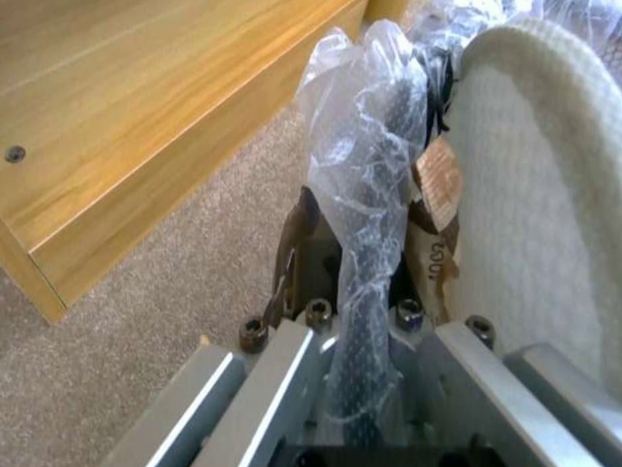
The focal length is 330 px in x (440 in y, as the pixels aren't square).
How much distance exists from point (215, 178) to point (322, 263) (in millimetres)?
342

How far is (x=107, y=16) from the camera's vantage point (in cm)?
36.7

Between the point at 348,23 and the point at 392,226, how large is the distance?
530mm

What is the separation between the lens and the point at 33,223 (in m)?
0.26

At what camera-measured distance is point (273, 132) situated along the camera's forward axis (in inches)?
19.31

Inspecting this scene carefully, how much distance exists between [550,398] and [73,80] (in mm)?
405

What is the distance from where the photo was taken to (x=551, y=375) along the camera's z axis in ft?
0.24

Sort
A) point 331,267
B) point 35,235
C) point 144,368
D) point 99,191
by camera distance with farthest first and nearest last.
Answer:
1. point 144,368
2. point 99,191
3. point 35,235
4. point 331,267

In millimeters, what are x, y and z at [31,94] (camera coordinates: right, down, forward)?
(-259, -96, 300)

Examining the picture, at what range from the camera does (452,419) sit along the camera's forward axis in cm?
8.2

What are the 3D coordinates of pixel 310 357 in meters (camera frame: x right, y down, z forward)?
(0.000, 0.025, 0.089)

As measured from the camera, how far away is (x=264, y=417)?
6.7 cm

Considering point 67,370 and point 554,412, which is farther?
point 67,370

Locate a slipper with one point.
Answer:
(541,213)

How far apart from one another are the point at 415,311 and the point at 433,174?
0.04 meters

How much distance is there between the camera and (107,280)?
341 mm

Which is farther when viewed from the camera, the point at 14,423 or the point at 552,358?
the point at 14,423

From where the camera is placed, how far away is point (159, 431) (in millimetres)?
65
